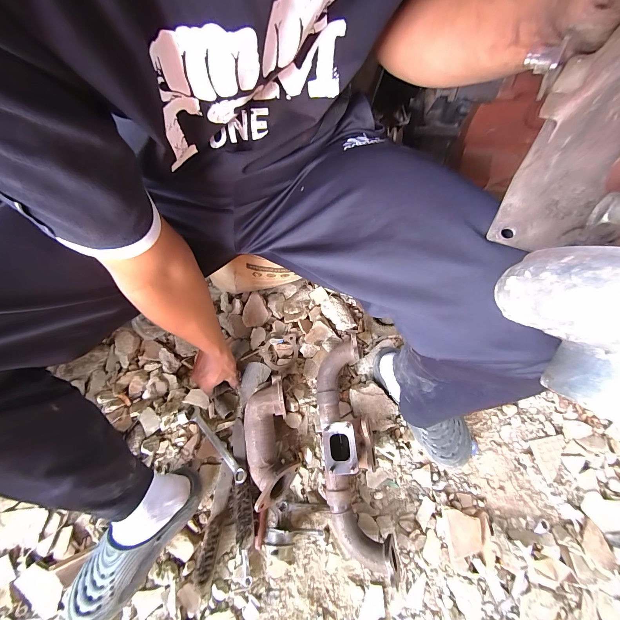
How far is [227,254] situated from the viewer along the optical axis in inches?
16.51

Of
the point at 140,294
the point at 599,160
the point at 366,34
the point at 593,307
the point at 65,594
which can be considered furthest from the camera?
the point at 65,594

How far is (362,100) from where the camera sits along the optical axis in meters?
0.352

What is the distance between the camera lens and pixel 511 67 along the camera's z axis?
0.698ft

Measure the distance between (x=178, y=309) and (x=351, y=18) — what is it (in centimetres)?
34.5

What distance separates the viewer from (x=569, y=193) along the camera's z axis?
162mm

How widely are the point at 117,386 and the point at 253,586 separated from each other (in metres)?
0.498

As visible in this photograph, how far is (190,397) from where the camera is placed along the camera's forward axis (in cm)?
64.8

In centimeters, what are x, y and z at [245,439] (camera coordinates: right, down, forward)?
(-13.6, 27.3, 59.4)

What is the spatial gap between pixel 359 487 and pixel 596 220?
24.67 inches

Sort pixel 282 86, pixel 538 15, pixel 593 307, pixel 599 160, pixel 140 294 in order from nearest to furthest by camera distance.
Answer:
pixel 593 307 < pixel 599 160 < pixel 538 15 < pixel 282 86 < pixel 140 294

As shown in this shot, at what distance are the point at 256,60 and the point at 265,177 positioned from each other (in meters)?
0.128

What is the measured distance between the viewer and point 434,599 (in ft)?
1.758

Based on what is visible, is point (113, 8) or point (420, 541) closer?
point (113, 8)

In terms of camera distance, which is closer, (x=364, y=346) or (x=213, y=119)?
(x=213, y=119)

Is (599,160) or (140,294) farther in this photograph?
(140,294)

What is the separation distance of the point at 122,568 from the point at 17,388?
0.368 metres

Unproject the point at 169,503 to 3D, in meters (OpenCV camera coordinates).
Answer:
(-0.253, 0.349, 0.507)

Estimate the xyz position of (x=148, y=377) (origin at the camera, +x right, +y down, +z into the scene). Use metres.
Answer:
(-0.387, 0.163, 0.674)

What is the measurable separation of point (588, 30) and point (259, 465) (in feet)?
2.154

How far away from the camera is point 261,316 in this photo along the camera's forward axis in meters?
0.692

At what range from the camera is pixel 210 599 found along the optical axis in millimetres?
521

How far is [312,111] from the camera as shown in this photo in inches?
11.67
